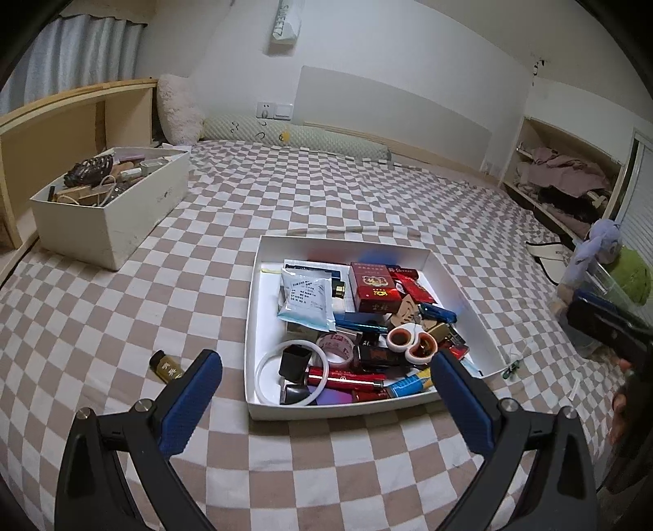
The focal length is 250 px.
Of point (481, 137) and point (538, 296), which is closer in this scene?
point (538, 296)

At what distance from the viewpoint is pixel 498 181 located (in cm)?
131.5

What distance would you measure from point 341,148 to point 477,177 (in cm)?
94.6

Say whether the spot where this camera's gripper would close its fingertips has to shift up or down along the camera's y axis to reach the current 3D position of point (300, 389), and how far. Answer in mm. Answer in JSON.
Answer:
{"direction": "down", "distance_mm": 70}

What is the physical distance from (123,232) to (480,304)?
0.645m

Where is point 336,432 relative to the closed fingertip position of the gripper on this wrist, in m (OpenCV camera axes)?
(0.013, 0.116, 0.087)

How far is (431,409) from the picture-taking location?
248 mm

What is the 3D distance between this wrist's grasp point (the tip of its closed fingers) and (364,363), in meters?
0.139

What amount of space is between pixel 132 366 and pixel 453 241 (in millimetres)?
711

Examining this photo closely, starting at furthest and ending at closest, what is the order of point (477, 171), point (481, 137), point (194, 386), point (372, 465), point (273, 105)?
1. point (477, 171)
2. point (481, 137)
3. point (273, 105)
4. point (372, 465)
5. point (194, 386)

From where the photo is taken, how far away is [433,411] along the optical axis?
0.804 feet

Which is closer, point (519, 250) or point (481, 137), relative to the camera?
point (519, 250)

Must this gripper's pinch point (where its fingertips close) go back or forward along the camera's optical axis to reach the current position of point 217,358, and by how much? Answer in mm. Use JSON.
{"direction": "back", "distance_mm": 26}

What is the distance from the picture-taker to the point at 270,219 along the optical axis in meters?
0.500

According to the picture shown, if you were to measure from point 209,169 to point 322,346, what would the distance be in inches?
25.64

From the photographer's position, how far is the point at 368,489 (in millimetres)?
169

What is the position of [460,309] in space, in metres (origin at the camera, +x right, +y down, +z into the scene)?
(0.217, 0.046, 0.358)

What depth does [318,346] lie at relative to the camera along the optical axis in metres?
0.258

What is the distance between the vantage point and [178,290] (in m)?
0.313

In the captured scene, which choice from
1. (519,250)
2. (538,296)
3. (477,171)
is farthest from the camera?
(477,171)

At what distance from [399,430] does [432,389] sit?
5.9cm

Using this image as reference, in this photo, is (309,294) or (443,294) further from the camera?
(443,294)

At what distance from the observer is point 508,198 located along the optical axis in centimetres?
117.5

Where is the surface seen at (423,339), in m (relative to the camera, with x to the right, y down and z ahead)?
(0.123, 0.073, 0.289)

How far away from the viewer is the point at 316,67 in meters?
0.852

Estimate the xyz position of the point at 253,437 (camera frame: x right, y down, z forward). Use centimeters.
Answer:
(-6.6, 14.7, 19.6)

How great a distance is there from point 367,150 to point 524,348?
3.398ft
